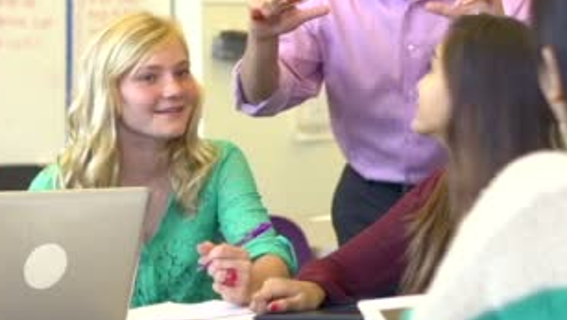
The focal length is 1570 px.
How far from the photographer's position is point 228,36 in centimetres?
487

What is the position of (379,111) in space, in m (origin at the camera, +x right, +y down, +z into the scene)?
(0.21, -0.11, 3.50)

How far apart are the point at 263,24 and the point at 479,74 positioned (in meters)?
1.31

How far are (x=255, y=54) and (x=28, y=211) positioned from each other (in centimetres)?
121

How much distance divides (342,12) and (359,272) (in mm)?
1078

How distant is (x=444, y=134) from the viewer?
204cm

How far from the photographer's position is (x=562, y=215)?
1330 millimetres

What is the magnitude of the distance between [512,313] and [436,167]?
2.06m

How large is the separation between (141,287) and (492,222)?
1.70 m

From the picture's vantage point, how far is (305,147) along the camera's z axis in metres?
5.09

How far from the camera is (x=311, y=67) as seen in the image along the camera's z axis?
11.8 ft

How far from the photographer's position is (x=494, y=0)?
10.2 ft

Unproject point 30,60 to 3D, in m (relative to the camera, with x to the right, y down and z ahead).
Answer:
(-0.79, -0.31, 4.89)

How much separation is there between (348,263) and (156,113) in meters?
0.64

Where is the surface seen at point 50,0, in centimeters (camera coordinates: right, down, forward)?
(-73, -50, 492)

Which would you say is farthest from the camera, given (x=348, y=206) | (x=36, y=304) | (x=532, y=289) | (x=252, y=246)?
(x=348, y=206)

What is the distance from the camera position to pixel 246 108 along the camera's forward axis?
3451 millimetres

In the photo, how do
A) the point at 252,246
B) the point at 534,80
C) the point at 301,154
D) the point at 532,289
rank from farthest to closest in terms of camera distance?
1. the point at 301,154
2. the point at 252,246
3. the point at 534,80
4. the point at 532,289

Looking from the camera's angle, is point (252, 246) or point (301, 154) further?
point (301, 154)

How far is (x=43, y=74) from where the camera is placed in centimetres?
491

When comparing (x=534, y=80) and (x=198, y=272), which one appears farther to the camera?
(x=198, y=272)

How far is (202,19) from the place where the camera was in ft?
16.0

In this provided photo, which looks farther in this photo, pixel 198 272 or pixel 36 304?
pixel 198 272
